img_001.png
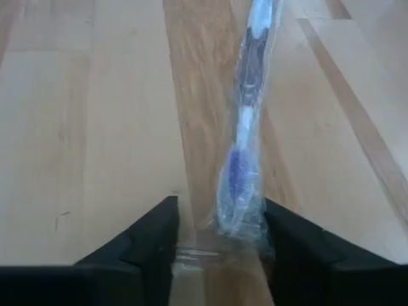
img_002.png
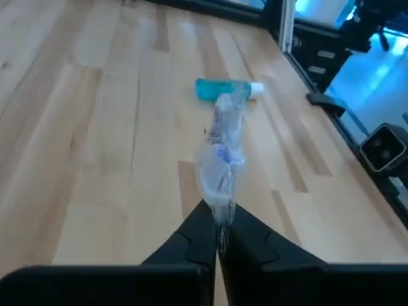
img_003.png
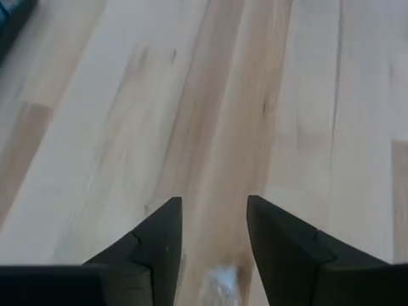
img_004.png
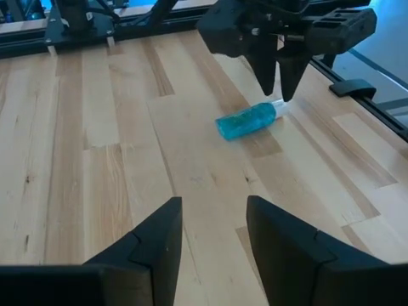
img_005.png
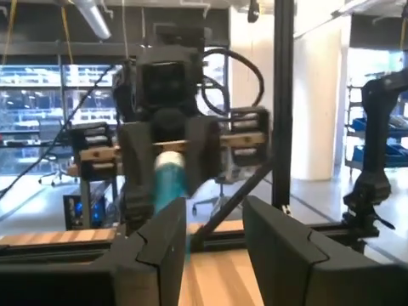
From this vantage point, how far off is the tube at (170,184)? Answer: Close to 0.186 m.
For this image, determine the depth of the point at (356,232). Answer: Somewhere near 0.737 m.
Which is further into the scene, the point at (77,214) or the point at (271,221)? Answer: Farther: the point at (77,214)
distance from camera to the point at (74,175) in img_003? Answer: It's 0.200 m away.
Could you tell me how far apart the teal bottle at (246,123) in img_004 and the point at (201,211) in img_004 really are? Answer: Around 0.121 m, point to point.
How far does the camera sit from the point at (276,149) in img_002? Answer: I'd estimate 0.319 m.
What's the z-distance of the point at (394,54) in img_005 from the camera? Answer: 4.546 m.
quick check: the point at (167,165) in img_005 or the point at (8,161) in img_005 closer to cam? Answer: The point at (167,165) in img_005 is the nearer one.
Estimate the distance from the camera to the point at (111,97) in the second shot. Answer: 0.306 m from the camera.
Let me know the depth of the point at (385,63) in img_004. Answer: It's 2.166 m away.
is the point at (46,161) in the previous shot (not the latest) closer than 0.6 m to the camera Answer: Yes.
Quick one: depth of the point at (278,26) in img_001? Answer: The depth is 0.180 m.
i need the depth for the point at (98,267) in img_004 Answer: 0.035 m from the camera.
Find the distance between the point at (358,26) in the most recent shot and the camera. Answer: Somewhere near 4.519 m.
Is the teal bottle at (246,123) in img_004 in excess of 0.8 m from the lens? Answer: No.
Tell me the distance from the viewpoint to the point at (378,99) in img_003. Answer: Close to 0.226 m.
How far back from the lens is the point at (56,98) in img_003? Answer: Depth: 0.225 m.
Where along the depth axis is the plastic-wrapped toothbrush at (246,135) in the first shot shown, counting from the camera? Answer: Close to 0.133 m.
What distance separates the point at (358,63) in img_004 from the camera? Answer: I'd say 2.186 m.
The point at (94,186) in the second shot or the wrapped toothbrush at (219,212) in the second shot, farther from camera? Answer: It's the point at (94,186) in the second shot.
